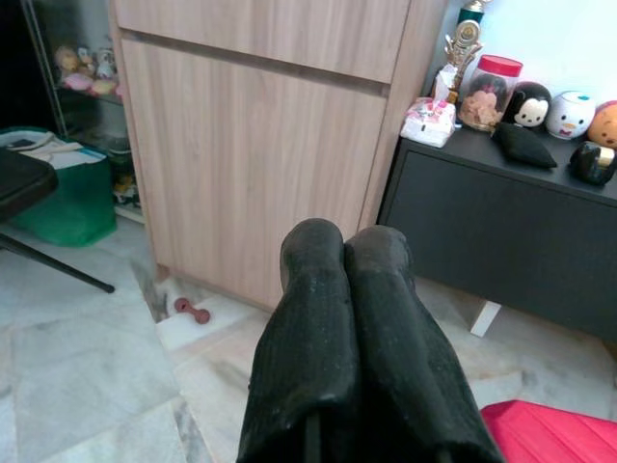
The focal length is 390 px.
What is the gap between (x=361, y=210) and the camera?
2.391ft

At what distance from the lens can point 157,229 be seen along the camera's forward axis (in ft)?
3.154

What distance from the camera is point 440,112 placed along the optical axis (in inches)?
30.69

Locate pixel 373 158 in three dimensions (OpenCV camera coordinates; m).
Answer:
(0.108, -0.120, 0.665)

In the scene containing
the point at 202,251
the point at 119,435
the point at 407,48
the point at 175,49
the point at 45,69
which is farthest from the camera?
the point at 45,69

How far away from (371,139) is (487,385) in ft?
2.286

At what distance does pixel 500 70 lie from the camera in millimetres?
834

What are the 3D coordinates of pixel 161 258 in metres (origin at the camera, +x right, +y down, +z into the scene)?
(-0.391, 0.076, 1.015)

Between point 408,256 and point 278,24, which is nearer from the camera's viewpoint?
point 408,256

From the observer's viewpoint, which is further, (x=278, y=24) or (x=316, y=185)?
(x=316, y=185)

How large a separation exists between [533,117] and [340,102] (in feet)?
1.865

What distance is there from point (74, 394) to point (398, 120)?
87.4 centimetres

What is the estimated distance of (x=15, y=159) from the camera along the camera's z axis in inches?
32.26

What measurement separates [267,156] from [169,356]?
535mm

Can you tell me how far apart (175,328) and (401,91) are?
2.501ft

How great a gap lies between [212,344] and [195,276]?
0.181 m

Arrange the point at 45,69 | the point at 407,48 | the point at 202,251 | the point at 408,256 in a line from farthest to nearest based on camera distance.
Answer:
the point at 45,69 → the point at 202,251 → the point at 407,48 → the point at 408,256

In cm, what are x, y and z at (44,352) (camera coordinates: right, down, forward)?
(-61.0, 28.4, 88.2)

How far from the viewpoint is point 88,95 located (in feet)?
3.672

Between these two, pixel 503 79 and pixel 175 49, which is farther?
pixel 503 79

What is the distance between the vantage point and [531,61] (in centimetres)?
94.9

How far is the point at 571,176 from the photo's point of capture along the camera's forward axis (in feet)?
2.516

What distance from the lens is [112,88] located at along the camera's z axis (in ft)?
3.614
